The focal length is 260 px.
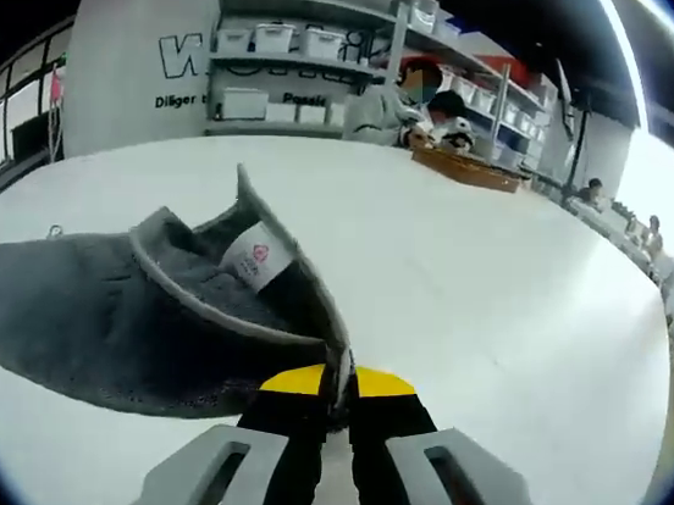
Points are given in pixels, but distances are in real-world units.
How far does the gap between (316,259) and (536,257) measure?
356mm

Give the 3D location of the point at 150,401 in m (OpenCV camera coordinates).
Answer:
(-0.096, 0.079, 0.092)

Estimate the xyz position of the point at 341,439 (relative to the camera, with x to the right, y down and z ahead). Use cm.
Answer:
(0.3, 9.1, 10.2)

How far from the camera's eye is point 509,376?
14.3 centimetres

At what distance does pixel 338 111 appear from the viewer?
6.847ft

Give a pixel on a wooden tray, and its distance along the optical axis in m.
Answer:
[468,167], 0.643 m

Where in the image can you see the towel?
(108, 312)

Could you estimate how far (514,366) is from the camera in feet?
0.495

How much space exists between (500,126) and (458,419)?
415.6cm

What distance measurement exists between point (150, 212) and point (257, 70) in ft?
7.857

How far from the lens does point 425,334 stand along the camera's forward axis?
6.88 inches

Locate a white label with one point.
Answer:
(253,261)

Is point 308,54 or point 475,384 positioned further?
point 308,54

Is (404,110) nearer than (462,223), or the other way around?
(462,223)

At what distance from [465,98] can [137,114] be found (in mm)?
3311

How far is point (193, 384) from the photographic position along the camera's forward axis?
103mm

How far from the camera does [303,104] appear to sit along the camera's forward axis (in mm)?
2245

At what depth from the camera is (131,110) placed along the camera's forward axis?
1.608 metres

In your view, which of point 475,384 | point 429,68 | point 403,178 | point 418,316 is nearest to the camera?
point 475,384

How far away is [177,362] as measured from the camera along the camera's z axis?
0.111 metres
